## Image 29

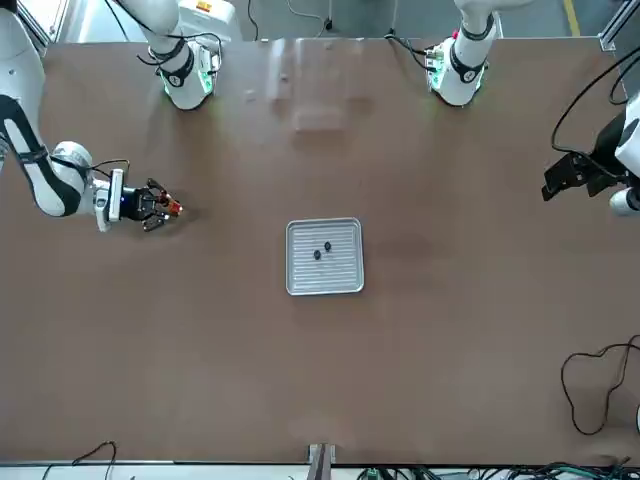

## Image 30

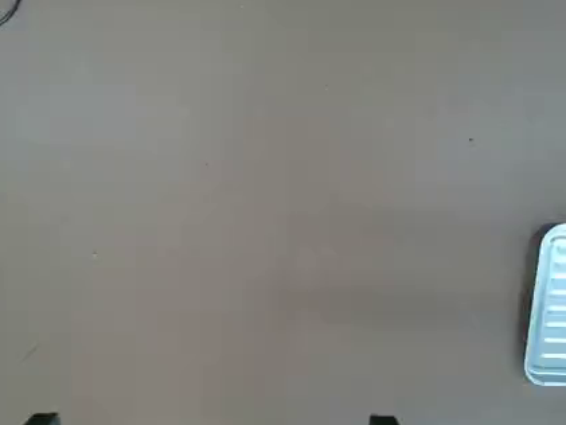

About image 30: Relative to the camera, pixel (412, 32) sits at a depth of 600 millimeters.
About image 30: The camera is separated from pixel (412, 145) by 611 millimeters.
